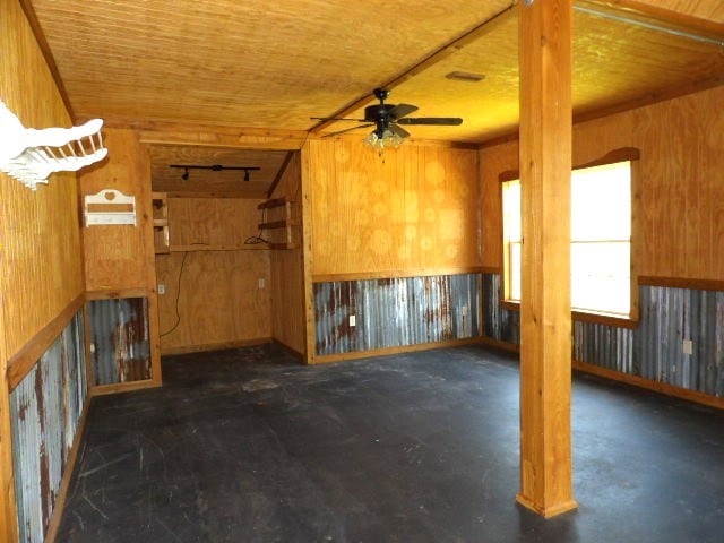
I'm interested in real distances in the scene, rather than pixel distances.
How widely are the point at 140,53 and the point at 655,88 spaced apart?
3962 millimetres

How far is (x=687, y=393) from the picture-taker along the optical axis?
161 inches

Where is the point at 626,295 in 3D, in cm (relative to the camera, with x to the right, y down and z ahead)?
(250, 23, 475)

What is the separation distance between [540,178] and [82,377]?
375 centimetres

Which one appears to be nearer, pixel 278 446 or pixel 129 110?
pixel 278 446

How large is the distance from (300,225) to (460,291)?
7.38ft

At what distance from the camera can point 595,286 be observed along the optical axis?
16.8 ft

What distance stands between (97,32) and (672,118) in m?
4.27

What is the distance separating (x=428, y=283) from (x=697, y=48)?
11.9 feet

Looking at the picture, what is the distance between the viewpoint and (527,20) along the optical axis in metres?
2.36

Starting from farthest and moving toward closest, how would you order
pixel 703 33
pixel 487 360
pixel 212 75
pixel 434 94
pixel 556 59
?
pixel 487 360 → pixel 434 94 → pixel 212 75 → pixel 703 33 → pixel 556 59

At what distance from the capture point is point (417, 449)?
10.7 feet

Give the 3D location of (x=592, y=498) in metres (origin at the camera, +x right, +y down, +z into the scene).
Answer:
(1.18, 1.17, 2.58)

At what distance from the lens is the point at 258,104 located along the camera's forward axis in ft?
14.5

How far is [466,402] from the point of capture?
164 inches

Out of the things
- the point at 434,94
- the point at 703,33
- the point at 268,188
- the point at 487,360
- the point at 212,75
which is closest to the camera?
the point at 703,33

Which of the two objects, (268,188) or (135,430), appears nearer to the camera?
(135,430)

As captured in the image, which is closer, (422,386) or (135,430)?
(135,430)

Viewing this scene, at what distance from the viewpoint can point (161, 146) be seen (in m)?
5.23

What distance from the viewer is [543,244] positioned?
2.34 m

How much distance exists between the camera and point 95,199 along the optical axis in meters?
4.73

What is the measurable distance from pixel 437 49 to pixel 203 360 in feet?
14.7

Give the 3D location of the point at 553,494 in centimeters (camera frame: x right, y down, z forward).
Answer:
(93, 109, 244)
